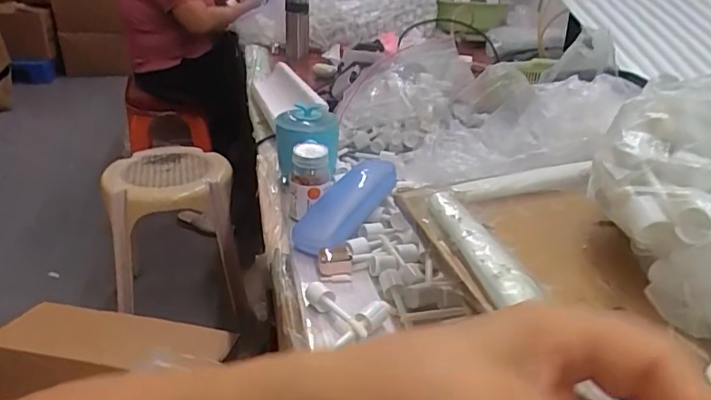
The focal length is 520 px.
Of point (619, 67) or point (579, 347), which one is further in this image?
point (619, 67)

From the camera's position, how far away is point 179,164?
1.490m

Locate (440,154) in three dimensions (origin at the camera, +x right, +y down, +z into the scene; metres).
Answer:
(0.097, -0.052, 0.605)

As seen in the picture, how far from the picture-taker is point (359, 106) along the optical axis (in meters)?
0.769

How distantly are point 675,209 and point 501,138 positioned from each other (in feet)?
1.091

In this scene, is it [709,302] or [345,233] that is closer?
[709,302]

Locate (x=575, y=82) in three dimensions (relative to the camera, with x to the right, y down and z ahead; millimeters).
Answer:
(232, -124, 559)

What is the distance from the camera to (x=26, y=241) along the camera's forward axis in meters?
1.837

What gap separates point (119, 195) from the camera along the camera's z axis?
135.6 cm

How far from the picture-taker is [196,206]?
1.371 meters

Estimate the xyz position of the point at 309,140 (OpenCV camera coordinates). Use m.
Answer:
(-0.055, -0.071, 0.622)

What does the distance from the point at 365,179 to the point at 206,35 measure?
1568 millimetres

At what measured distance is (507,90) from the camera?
68.9 centimetres

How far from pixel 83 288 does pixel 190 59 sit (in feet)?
3.085

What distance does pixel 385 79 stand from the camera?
0.771 meters

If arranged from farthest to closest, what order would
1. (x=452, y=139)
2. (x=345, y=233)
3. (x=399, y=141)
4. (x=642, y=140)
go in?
1. (x=399, y=141)
2. (x=452, y=139)
3. (x=345, y=233)
4. (x=642, y=140)

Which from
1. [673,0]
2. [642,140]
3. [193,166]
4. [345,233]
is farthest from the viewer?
[193,166]

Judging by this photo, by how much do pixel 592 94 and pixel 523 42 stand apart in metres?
1.134

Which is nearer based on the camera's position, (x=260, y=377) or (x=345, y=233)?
(x=260, y=377)

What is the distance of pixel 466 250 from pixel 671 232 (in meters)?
0.124

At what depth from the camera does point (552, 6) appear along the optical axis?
128.0cm

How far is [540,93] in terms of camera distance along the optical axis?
1.845 ft

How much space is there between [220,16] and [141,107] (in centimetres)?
46.5
